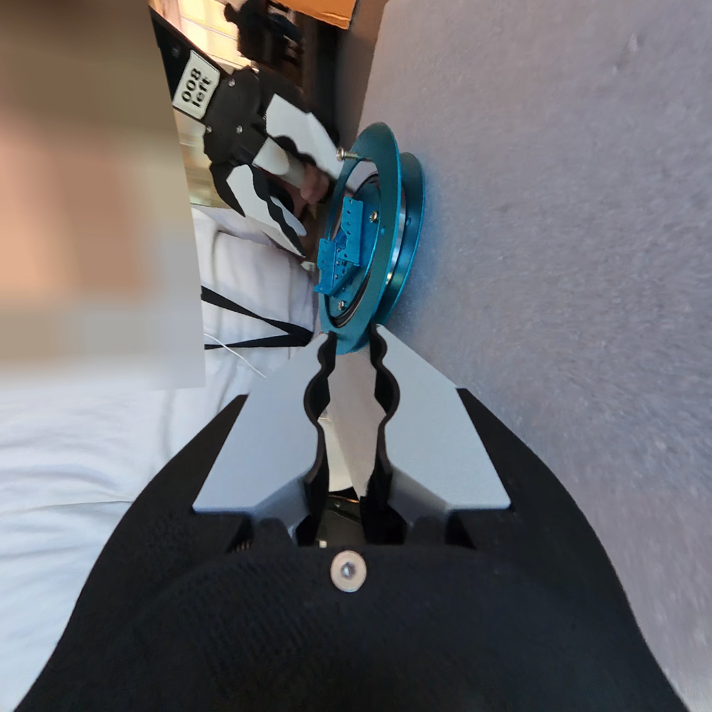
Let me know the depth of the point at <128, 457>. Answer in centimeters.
29.0
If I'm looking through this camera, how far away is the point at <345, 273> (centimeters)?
17.9
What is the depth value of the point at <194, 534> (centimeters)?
5.9
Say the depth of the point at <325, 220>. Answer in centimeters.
33.8
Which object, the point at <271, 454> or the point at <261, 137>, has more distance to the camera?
point at <261, 137>
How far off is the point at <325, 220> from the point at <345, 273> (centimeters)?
19.1
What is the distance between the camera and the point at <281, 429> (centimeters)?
8.2
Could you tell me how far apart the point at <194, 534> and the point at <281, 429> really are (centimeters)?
3.0
